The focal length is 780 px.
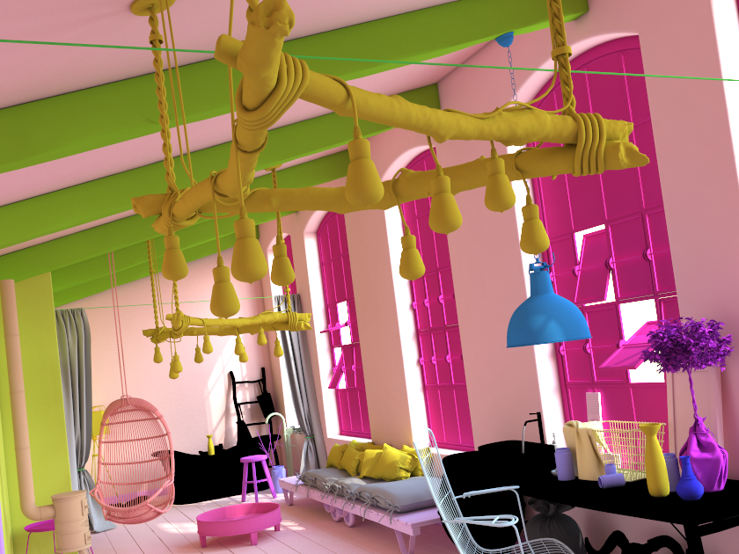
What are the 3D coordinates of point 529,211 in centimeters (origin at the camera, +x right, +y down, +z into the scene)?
(55, -23, 275)

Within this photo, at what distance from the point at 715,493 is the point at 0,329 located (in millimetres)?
7022

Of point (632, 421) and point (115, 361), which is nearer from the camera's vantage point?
point (632, 421)

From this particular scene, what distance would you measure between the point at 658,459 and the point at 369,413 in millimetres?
5211

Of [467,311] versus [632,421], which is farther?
[467,311]

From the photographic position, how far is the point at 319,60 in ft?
14.7

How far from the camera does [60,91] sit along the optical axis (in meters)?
3.83

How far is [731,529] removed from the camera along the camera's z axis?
4.52 meters

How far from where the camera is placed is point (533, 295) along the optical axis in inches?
193

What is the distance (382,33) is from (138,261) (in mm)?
6124

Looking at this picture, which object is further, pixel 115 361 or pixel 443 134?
pixel 115 361

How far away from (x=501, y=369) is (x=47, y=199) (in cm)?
382

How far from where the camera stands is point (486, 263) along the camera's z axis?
21.8ft

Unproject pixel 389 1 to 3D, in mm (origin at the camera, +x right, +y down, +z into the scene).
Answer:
(108, -1537, 4428)

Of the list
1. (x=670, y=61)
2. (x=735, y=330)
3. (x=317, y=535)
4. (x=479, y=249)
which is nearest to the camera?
(x=735, y=330)

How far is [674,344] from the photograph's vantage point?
169 inches

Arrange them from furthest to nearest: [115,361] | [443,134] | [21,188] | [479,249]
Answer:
[115,361] → [479,249] → [21,188] → [443,134]

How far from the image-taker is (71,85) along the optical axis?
12.5 ft

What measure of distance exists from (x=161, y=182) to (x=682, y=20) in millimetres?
3772

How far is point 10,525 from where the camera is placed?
7683 millimetres

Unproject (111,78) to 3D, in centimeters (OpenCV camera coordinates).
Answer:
(-130, -100, 393)

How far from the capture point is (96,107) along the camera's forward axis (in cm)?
393

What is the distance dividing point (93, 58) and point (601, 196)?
3588 millimetres
